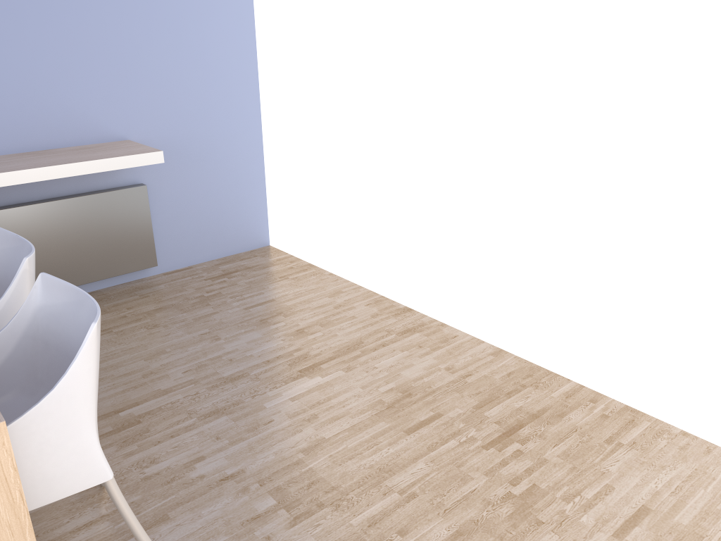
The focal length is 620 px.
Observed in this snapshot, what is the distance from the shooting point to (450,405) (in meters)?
2.53

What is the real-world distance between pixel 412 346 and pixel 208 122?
1.94 m

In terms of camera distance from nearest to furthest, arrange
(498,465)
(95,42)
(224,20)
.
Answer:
1. (498,465)
2. (95,42)
3. (224,20)

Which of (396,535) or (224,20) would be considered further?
(224,20)

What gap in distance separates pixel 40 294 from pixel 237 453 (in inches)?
35.2

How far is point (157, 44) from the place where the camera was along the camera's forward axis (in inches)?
138

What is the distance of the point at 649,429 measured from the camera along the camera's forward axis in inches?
93.0

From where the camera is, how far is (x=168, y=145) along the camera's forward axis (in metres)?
3.72

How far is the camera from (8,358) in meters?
1.78

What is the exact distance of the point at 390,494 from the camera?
205 cm

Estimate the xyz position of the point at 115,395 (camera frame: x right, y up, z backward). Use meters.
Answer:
(-1.03, -0.52, -2.62)

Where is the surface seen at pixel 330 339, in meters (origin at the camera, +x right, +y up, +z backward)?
(-0.15, -0.34, -3.06)

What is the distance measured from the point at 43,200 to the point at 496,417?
2560 millimetres

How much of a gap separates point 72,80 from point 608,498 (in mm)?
3155

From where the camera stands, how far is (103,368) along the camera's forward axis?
9.27 ft

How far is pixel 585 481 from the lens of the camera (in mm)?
2098

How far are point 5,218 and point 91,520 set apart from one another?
6.17ft

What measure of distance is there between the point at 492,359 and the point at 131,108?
7.88 ft

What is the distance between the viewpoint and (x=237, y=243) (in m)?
4.22

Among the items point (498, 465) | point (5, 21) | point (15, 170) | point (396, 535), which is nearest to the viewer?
point (396, 535)

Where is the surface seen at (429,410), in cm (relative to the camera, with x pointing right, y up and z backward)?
(28, -56, -249)

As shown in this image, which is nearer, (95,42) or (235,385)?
(235,385)

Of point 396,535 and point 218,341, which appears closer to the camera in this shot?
point 396,535
